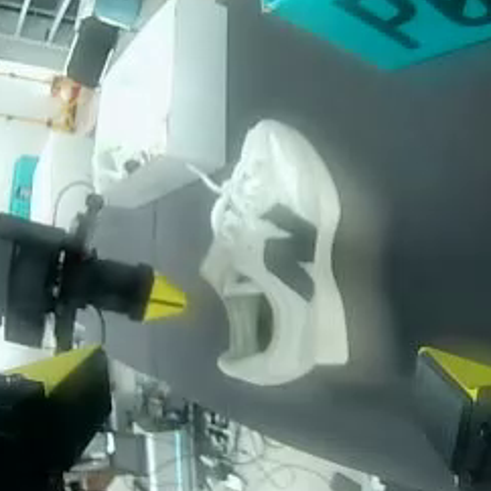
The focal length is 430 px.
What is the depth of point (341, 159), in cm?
45.1
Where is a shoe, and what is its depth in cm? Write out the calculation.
Pixel: (268, 264)
Edges: (208, 256), (332, 249)
Apparent span = sqrt((332 - 208)^2 + (256 - 249)^2) = 124 px
Actual span: about 12.6 cm
Distance from the camera = focal length * actual span / apparent span = 430 * 12.6 / 124 = 43.7 cm
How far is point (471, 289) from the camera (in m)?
0.318
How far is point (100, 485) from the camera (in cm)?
242.5
